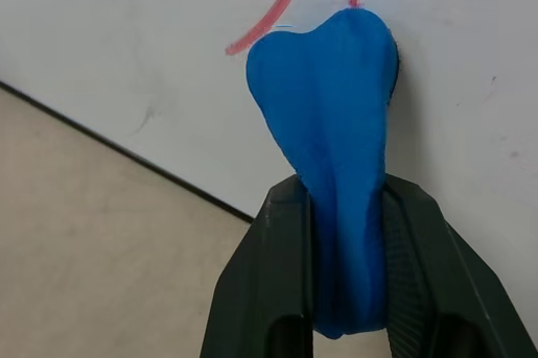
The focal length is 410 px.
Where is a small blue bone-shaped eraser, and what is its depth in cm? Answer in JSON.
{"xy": [322, 84], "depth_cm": 9.0}
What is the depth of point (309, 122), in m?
0.09
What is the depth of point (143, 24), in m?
0.13
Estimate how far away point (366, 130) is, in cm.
8.4
